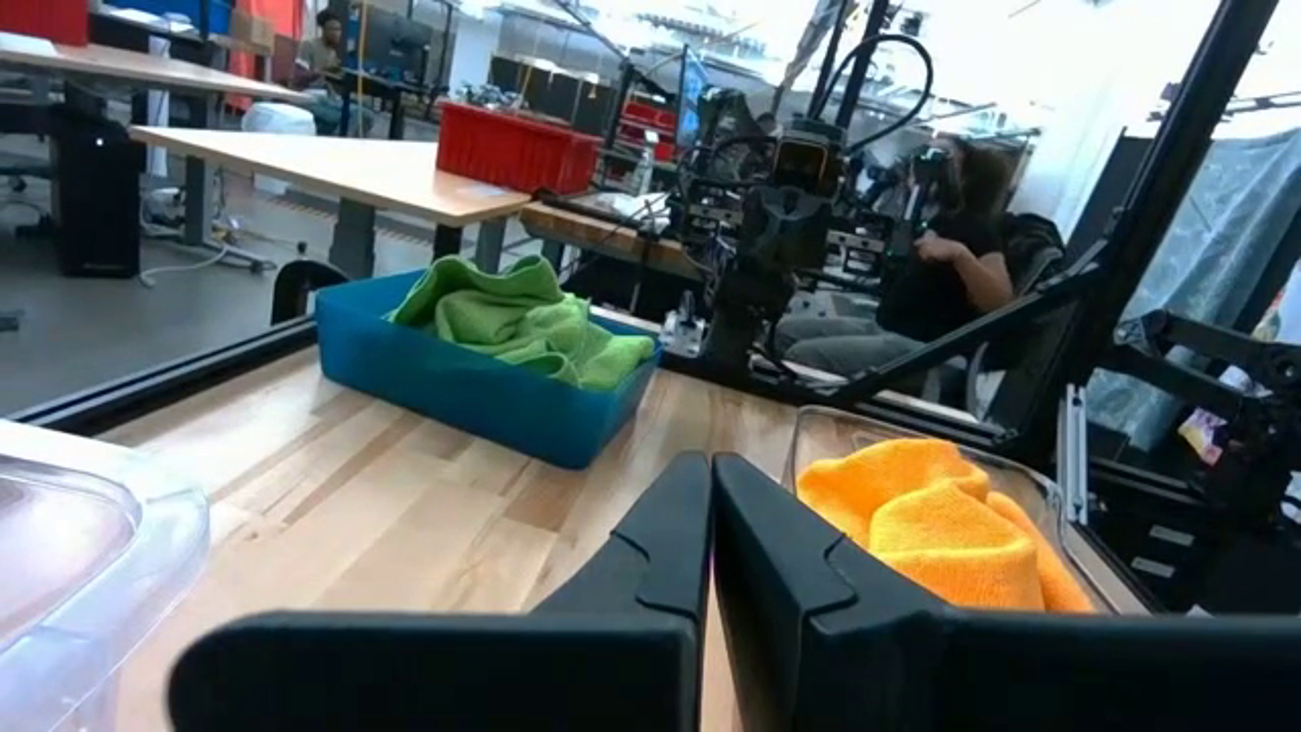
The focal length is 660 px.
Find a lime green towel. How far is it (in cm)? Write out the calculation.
Pixel: (503, 314)
Endpoints: (425, 275), (651, 354)
Apparent span = sqrt((651 - 425)**2 + (354 - 275)**2) = 239 px
Real span ~ 19.4 cm
Distance from the camera = focal length * real span / apparent span = 660 * 19.4 / 239 = 53.6 cm
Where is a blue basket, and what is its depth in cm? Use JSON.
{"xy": [553, 419], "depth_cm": 48.5}
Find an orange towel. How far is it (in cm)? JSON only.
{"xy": [901, 495], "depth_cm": 34.6}
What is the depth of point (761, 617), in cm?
7.5
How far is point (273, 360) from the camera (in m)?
0.536
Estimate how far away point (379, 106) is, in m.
4.448
